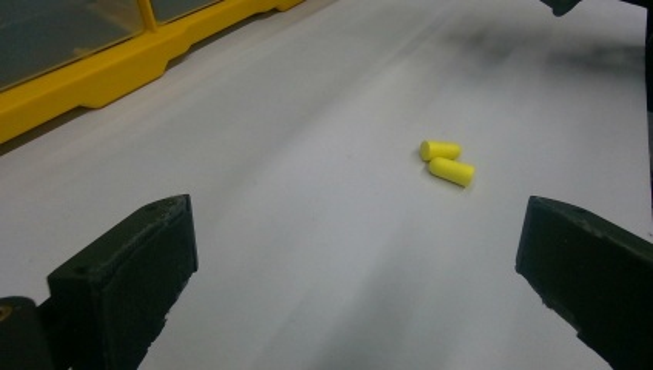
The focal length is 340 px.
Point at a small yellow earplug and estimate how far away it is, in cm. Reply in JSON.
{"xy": [455, 171], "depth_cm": 19.2}
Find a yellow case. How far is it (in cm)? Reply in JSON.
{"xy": [87, 84], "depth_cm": 19.5}
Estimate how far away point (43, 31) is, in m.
0.182
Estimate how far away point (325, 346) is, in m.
0.136
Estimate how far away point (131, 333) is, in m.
0.062
